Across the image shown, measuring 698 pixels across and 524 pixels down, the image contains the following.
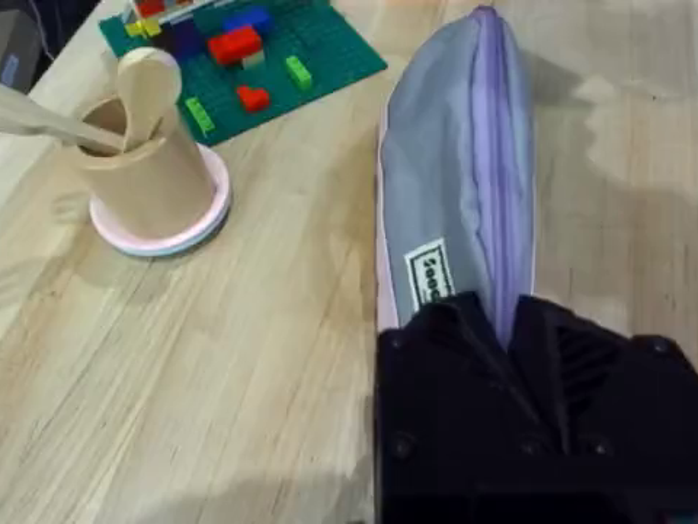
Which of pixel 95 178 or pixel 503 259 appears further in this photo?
pixel 95 178

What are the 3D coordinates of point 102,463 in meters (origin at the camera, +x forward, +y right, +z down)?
(0.251, -0.115, 0.094)

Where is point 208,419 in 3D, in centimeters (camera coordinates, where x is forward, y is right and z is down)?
(25.9, -6.8, 7.7)

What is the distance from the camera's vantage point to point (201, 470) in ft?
0.81

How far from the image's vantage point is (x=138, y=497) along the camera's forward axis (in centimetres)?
24.2

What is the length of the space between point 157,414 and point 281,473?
6.9 cm

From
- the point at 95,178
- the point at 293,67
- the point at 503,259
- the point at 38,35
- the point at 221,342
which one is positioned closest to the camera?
the point at 503,259

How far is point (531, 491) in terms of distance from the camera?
0.09 meters

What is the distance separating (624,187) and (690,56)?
5.49 inches

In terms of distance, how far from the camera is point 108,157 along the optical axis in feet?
0.90

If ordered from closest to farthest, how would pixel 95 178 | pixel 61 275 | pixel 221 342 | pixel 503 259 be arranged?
pixel 503 259, pixel 95 178, pixel 221 342, pixel 61 275

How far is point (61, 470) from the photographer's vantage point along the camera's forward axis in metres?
0.25

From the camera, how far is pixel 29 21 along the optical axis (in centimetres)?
164.5

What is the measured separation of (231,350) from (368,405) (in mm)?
77

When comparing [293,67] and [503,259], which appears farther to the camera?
[293,67]

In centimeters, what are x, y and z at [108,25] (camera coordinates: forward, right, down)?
(41.0, -18.3, -18.0)

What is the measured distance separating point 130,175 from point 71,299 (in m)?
0.09

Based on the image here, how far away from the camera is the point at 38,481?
248mm

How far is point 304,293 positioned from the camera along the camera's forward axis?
291 mm

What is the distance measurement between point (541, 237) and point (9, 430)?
295 mm

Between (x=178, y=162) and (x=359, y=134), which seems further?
(x=359, y=134)

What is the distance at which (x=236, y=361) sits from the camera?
0.895 ft

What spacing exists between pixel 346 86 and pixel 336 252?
0.442 feet
